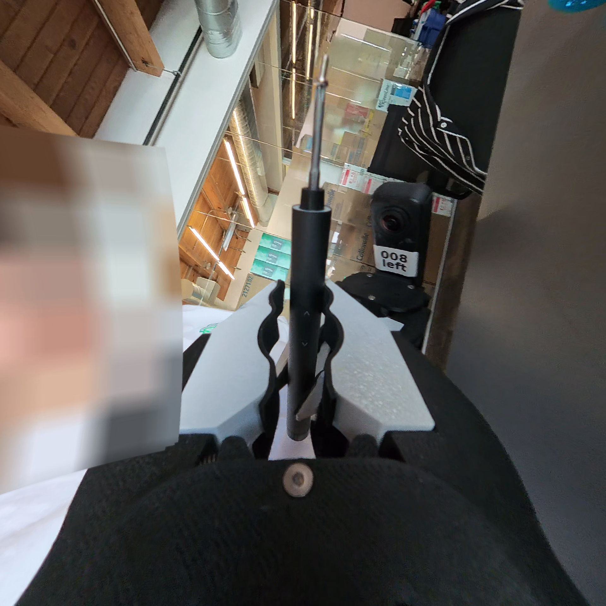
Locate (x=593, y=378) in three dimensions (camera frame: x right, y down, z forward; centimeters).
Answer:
(9.1, 2.4, 8.0)

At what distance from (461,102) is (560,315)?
1.062 m

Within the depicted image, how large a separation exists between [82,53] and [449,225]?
3.481 metres

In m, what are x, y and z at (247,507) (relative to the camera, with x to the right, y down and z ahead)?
(-0.010, 0.037, 0.046)

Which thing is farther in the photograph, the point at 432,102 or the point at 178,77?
the point at 178,77

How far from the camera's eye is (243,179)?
461.5 centimetres

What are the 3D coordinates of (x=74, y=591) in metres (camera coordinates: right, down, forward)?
(-0.034, 0.043, 0.038)

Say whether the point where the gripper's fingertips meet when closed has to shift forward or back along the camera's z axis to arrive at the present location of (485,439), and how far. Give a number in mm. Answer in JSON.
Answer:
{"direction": "back", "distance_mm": 92}

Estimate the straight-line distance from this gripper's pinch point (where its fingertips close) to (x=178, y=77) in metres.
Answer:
3.250

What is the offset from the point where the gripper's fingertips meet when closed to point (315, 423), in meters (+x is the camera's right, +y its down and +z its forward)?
(0.012, 0.111, 0.054)

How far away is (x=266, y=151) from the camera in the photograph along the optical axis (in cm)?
444.6

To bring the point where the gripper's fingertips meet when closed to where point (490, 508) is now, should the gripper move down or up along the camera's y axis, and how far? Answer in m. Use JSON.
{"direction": "down", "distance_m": 0.053}

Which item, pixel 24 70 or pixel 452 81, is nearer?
pixel 452 81

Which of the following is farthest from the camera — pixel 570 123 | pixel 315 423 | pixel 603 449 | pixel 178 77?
pixel 178 77

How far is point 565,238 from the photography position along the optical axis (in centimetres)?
10.3

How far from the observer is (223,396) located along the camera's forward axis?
7.1 cm

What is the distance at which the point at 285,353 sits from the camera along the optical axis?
6.73 inches

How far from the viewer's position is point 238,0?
267.9 centimetres

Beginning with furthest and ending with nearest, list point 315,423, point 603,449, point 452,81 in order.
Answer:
1. point 452,81
2. point 315,423
3. point 603,449

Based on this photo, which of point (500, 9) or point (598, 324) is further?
point (500, 9)

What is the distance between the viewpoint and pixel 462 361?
0.140 metres

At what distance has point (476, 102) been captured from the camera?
801 millimetres

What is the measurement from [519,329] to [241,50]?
367.7 cm

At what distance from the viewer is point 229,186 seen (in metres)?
4.896

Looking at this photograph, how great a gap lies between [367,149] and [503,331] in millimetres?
3016

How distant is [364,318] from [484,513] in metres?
0.064

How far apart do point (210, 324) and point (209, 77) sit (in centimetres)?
318.4
